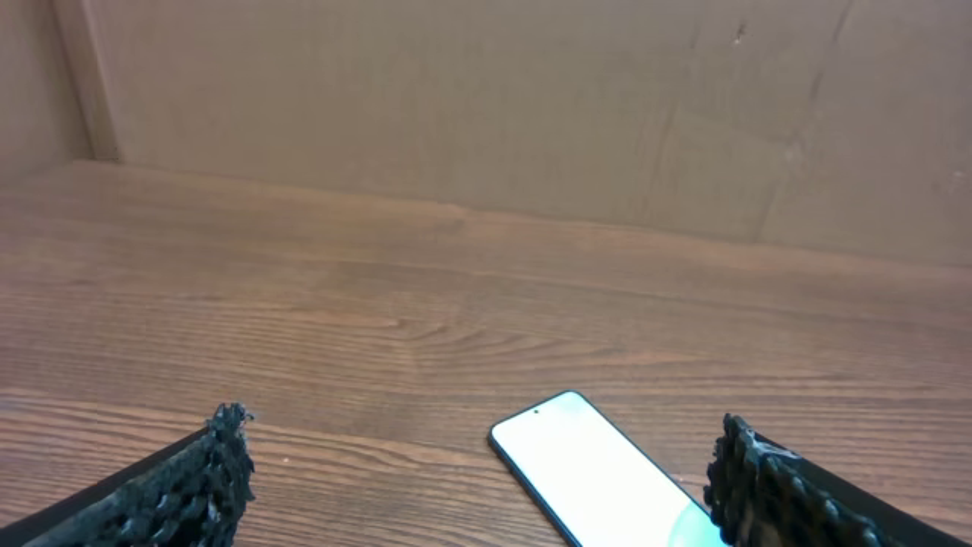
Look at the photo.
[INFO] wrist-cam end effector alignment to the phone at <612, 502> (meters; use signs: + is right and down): [+0.070, +0.159]
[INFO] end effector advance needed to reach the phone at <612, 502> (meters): 0.117
